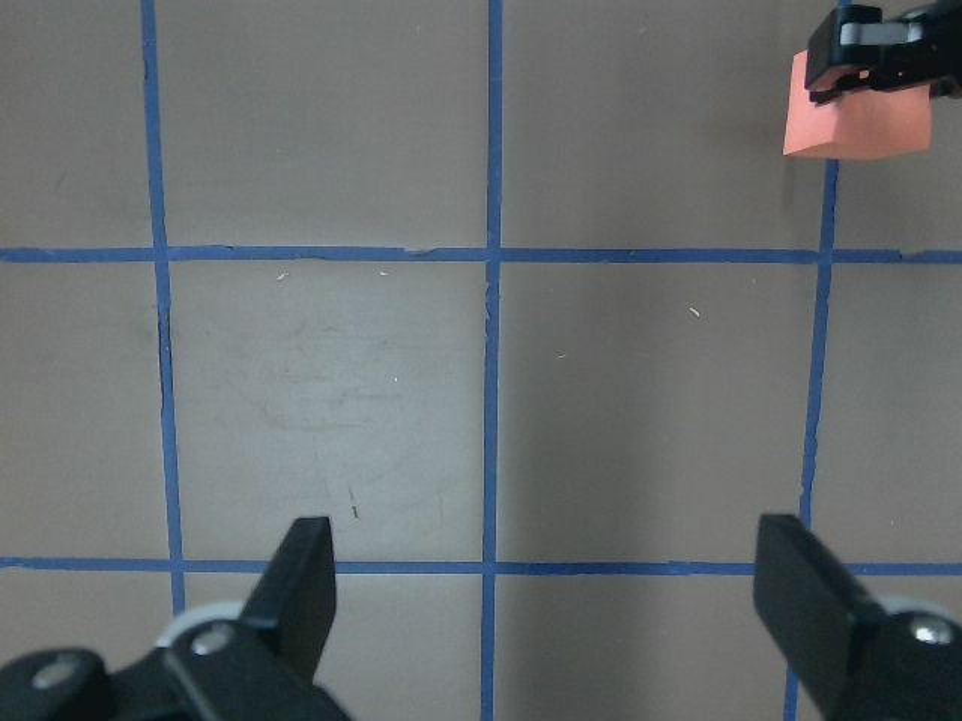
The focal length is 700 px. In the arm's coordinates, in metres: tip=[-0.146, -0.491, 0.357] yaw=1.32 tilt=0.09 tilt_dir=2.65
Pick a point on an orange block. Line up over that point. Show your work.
Orange block: pixel (863, 126)
Going straight down, the gripper lands at: (509, 353)
Offset right in the image ≈ 0.197 m
Offset up in the image ≈ 0.137 m
Image right, in the arm's axes = (cos(yaw), sin(yaw)) = (cos(1.32), sin(1.32)) = (0.248, 0.969)
Image up, in the arm's axes = (-sin(yaw), cos(yaw)) = (-0.969, 0.248)
Move = offset right * image right + offset up * image up = 0.197 * (0.248, 0.969) + 0.137 * (-0.969, 0.248) = (-0.084, 0.225) m
New position = tip + move = (-0.146, -0.491) + (-0.084, 0.225) = (-0.230, -0.266) m
Length of the move = sqrt((-0.084)^2 + 0.225^2) = 0.240 m
Lined up before the move (within 0.02 m)? 0.240 >= 0.02, so no
